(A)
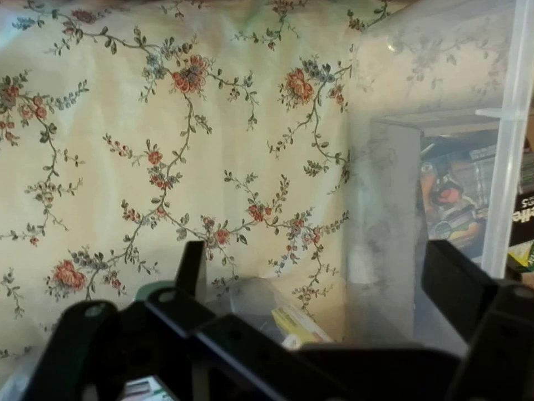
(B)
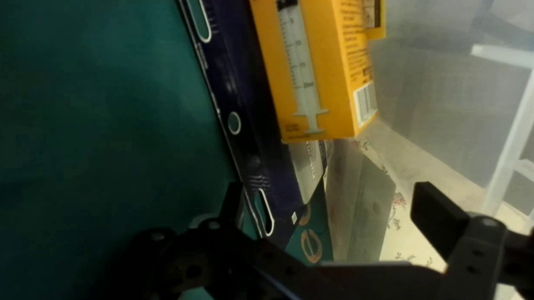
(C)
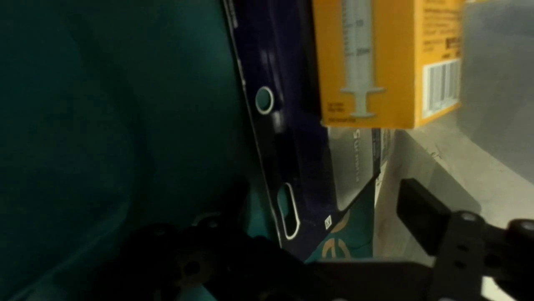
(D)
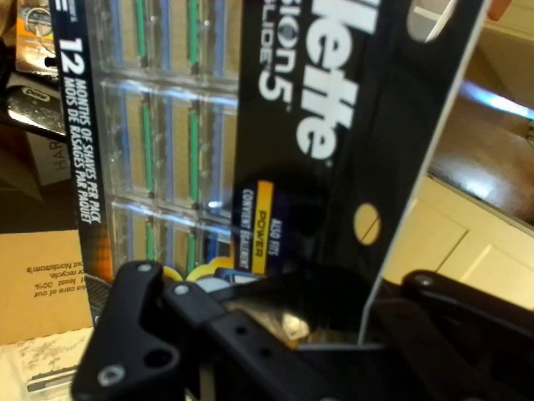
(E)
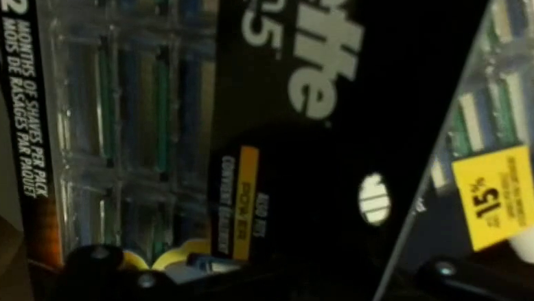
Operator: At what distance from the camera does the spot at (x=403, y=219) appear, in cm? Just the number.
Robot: 10.4
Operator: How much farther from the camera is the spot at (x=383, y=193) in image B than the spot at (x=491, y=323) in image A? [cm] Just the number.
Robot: 12.3
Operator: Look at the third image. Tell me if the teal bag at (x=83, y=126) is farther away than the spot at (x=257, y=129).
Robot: No
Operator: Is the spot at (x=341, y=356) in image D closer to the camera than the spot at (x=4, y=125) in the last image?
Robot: Yes
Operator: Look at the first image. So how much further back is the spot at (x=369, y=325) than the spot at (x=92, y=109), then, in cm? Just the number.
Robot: 14.2
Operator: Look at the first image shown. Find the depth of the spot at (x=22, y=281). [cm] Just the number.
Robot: 40.1
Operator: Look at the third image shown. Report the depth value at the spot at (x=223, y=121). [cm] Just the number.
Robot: 12.4
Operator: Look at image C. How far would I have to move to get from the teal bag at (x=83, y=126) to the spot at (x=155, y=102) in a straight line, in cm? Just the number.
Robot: 2.3
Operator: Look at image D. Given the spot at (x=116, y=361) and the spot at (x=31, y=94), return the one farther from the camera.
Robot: spot at (x=31, y=94)
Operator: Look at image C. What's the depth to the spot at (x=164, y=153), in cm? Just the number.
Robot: 10.6
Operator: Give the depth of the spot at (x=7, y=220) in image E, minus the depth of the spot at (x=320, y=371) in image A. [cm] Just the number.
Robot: 14.8
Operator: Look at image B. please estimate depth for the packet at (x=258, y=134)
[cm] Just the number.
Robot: 18.2
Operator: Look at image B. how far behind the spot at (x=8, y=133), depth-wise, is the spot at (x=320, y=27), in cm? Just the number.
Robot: 5.6
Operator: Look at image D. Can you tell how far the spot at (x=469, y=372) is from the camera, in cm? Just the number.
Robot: 7.9
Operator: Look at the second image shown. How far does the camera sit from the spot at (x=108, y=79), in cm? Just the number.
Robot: 11.1
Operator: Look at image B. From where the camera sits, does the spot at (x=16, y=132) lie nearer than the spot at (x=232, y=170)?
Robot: Yes
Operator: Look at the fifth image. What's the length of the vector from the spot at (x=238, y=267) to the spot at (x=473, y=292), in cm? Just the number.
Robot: 5.4
